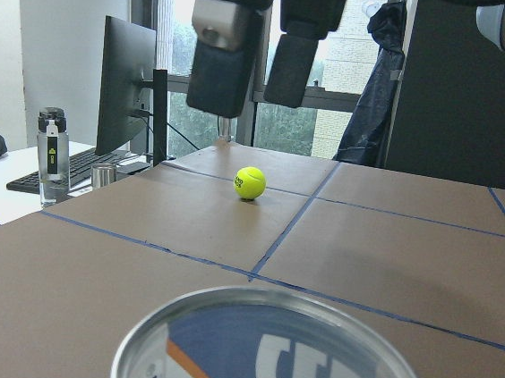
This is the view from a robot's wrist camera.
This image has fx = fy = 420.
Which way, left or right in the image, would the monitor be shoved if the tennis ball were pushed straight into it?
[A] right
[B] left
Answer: B
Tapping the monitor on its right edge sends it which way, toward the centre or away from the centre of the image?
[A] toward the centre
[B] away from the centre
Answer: B
